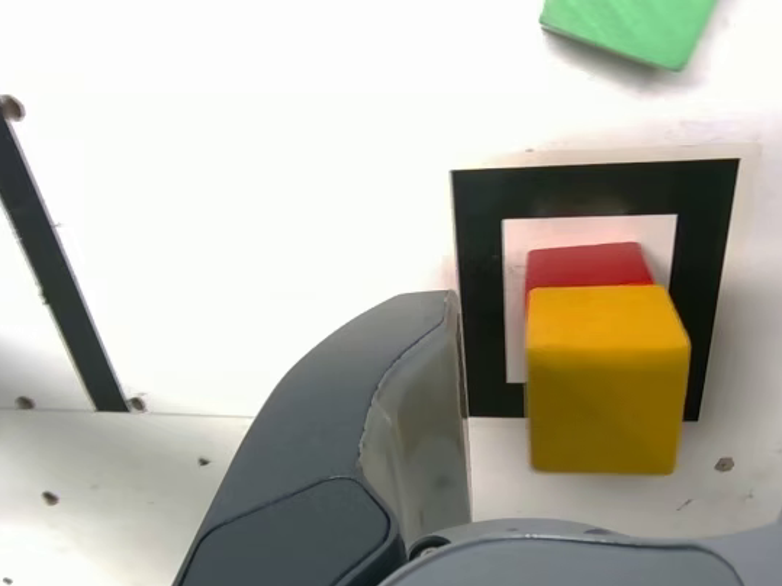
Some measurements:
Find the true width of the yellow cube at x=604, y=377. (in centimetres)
About 4.0 cm.
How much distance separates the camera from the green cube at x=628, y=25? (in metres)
About 0.140 m.
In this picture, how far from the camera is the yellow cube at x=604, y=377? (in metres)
About 0.146 m.
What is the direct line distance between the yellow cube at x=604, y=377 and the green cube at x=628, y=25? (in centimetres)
About 8.8 cm.
